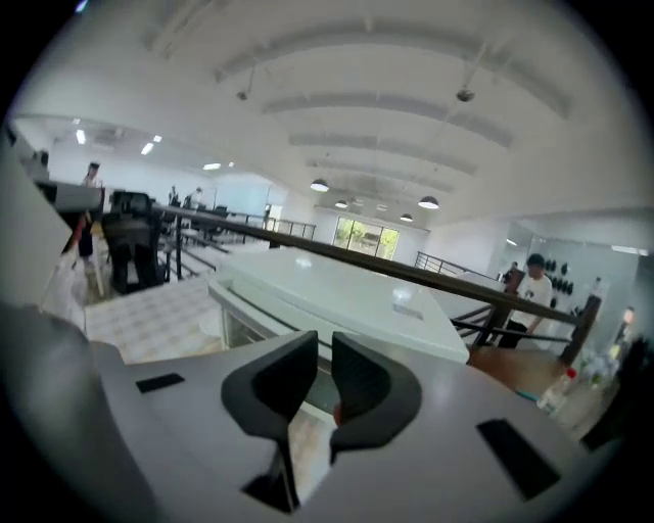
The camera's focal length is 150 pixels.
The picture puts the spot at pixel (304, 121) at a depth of three hundred fifteen centimetres.
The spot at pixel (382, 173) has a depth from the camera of four hundred sixty-four centimetres.
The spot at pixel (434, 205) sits three hundred twenty-five centimetres from the camera.
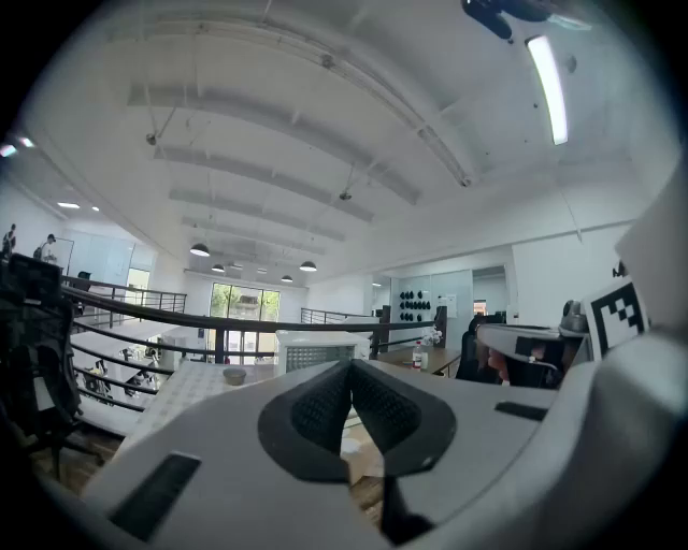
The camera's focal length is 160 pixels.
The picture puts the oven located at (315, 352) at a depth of eighty-six centimetres.
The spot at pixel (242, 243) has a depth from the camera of five hundred sixty centimetres.
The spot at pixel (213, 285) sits five hundred eighty-one centimetres from the camera.
